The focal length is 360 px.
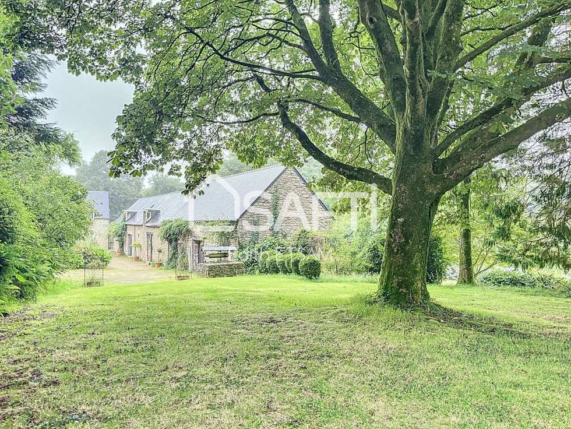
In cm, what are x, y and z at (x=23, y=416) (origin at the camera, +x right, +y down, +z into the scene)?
(-197, 152, 265)

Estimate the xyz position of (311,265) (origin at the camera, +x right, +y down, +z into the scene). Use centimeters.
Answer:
(114, 225, 1577)

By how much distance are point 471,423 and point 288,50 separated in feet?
29.0

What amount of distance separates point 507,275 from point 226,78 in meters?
13.0

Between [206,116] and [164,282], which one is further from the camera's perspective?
[164,282]

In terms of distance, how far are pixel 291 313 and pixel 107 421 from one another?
160 inches

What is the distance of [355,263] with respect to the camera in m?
17.3

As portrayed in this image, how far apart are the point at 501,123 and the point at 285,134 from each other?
18.9ft

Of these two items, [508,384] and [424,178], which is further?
[424,178]

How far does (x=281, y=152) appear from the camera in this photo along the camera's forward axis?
10084 millimetres

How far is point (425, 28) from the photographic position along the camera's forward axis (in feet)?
21.2

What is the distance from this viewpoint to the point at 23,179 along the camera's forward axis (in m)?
14.1

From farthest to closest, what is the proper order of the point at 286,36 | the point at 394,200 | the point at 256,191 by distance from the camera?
the point at 256,191
the point at 286,36
the point at 394,200

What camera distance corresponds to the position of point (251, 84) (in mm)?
9601

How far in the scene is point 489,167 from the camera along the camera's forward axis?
9.62 metres

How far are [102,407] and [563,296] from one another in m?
12.4

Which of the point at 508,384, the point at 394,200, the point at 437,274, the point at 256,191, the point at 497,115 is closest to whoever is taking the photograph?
the point at 508,384

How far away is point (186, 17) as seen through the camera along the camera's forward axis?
686 centimetres

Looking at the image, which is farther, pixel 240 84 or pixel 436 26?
pixel 240 84

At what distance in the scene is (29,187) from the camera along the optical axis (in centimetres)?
1187

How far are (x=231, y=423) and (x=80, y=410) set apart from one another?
1.22 meters

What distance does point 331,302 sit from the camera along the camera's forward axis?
747 cm

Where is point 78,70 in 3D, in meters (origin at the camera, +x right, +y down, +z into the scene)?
(-3.63, -2.52, 6.23)
